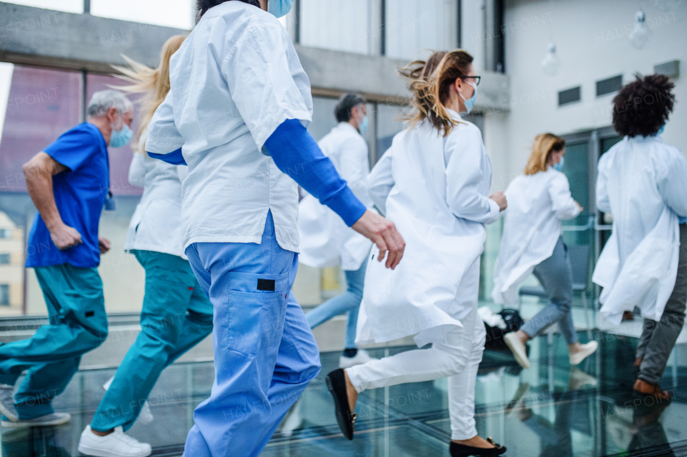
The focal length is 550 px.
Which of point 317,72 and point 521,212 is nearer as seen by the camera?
point 521,212

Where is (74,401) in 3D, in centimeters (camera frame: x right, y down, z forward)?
(-142, 91, 292)

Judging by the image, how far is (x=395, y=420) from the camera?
2.61 meters

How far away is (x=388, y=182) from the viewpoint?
2355 mm

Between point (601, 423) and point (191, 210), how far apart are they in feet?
7.36

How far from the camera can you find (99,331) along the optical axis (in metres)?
2.35

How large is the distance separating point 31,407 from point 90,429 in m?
0.47

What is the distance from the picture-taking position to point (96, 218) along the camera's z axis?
8.07 ft

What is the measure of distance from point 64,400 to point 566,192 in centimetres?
335

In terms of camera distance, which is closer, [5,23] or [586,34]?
[5,23]

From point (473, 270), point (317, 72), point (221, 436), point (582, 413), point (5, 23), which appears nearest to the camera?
point (221, 436)

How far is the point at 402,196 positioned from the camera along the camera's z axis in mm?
2141

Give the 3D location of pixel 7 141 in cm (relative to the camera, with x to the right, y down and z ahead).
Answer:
(-289, -75, 477)

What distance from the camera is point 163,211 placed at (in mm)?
2354

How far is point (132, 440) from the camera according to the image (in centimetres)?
216

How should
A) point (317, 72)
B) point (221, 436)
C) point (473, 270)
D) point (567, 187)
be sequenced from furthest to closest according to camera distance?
point (317, 72)
point (567, 187)
point (473, 270)
point (221, 436)

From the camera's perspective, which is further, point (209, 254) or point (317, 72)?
point (317, 72)

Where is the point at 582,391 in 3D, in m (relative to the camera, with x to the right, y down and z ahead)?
(1.36, 0.93, 3.15)

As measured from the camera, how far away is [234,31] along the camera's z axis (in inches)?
47.2

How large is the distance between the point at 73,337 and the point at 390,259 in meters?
1.67

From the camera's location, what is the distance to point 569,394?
3.09 meters

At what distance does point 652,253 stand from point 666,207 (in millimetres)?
263

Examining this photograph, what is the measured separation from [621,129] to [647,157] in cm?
26
